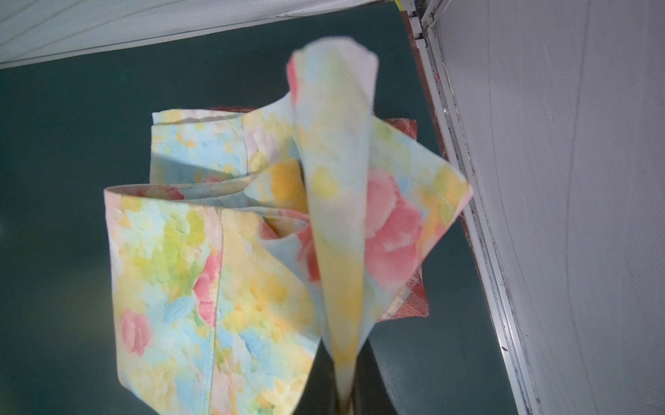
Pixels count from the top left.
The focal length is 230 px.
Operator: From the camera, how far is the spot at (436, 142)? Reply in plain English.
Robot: The estimated depth of the spot at (436, 142) from the camera is 292 millimeters.
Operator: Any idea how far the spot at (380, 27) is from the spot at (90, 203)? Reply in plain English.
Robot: The Euclidean distance from the spot at (380, 27) to the spot at (90, 203) measures 388 millimeters.
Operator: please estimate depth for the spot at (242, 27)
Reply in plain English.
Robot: The spot at (242, 27) is at a depth of 284 millimeters.
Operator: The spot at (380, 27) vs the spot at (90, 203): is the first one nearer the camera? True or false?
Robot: False
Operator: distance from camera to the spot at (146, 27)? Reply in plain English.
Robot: The spot at (146, 27) has a depth from the camera of 271 millimeters.
